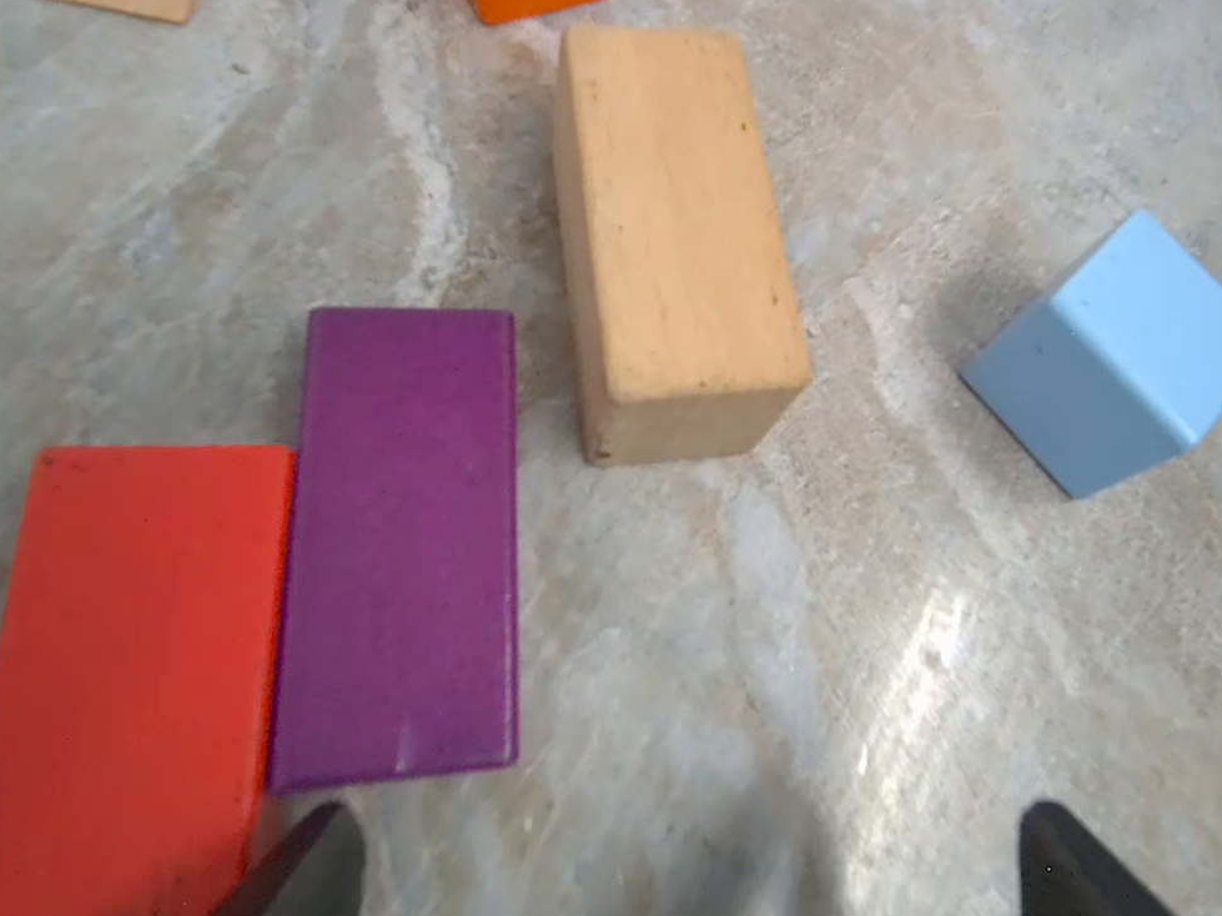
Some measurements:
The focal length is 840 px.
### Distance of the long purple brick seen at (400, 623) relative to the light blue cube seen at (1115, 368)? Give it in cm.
10.9 cm

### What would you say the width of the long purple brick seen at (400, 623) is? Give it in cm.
2.8 cm

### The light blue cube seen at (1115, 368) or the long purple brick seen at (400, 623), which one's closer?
The long purple brick

